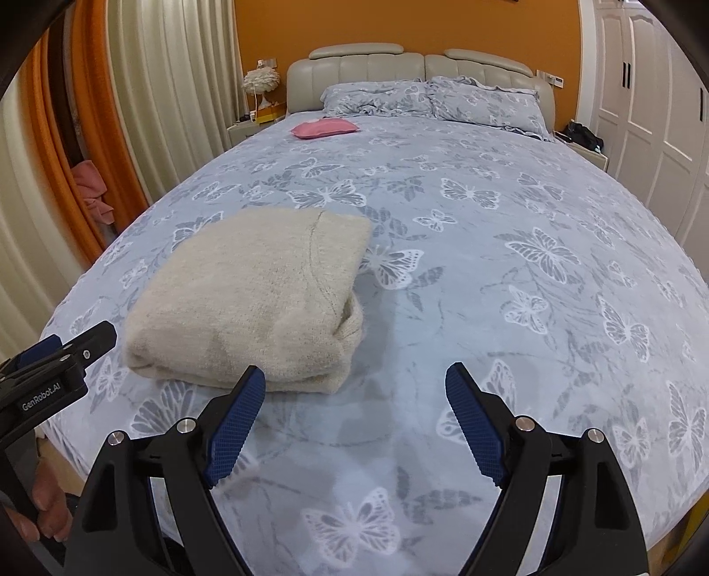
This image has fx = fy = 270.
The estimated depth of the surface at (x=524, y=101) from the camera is 100.9 centimetres.
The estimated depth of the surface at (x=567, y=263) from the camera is 32.5 centimetres.
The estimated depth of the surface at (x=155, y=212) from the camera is 55.8 centimetres.
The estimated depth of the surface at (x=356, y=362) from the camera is 24.6 centimetres.
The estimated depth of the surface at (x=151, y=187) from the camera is 107.5 centimetres.
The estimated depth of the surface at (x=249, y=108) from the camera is 178.2 centimetres.
